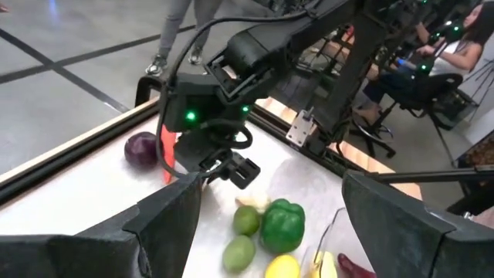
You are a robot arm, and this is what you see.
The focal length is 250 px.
A grasp on the green pepper at (283, 217) requires a jaw opening of about 7.1 cm.
The camera's distance to the red pepper at (347, 265) comes out to 43.2 cm.
Between the green pepper at (283, 217) and the red pepper at (347, 265), the distance is 15.1 cm.
